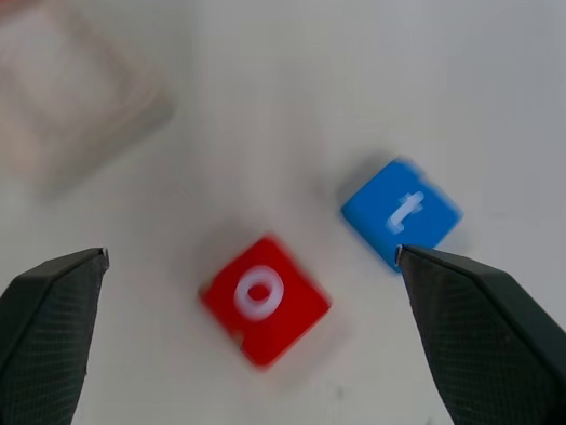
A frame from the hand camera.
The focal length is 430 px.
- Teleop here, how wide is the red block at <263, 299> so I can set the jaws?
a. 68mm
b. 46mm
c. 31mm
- c
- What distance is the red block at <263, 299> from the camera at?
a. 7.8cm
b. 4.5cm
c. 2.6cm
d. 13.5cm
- d
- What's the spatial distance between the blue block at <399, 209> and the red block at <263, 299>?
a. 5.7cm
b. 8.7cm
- a
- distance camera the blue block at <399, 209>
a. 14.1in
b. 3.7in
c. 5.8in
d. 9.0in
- c
